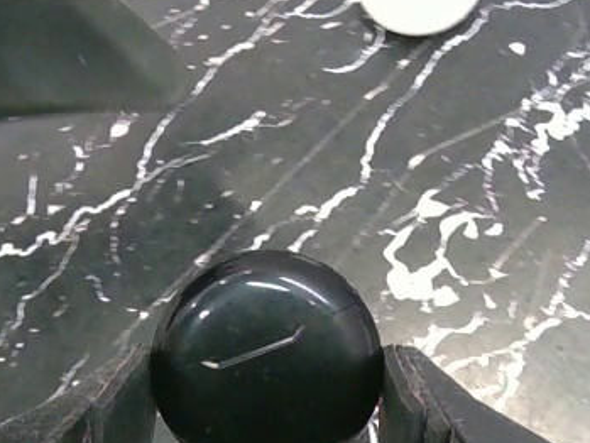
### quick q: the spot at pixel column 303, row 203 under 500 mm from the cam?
yes

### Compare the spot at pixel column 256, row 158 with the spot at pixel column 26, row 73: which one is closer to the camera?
Looking at the spot at pixel column 256, row 158 and the spot at pixel column 26, row 73, the camera sits closer to the spot at pixel column 26, row 73.

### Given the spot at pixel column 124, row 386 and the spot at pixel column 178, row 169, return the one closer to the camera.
Of the spot at pixel column 124, row 386 and the spot at pixel column 178, row 169, the shallower in depth is the spot at pixel column 124, row 386.

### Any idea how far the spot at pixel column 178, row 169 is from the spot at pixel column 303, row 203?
The estimated distance from the spot at pixel column 303, row 203 to the spot at pixel column 178, row 169 is 53 mm.

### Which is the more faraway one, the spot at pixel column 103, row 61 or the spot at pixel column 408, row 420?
When the spot at pixel column 103, row 61 and the spot at pixel column 408, row 420 are compared by camera distance, the farther is the spot at pixel column 103, row 61.

